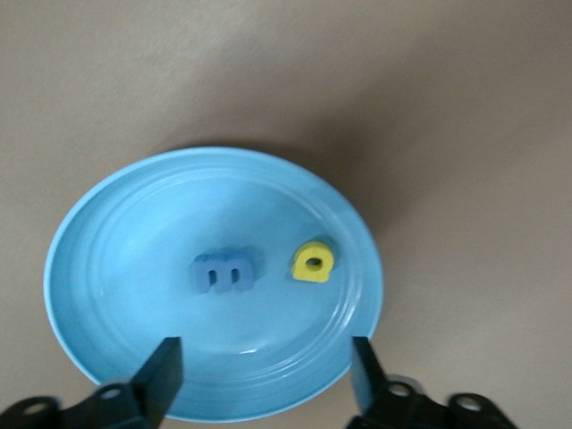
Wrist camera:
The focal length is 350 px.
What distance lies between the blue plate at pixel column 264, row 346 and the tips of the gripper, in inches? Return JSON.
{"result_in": 3.4}

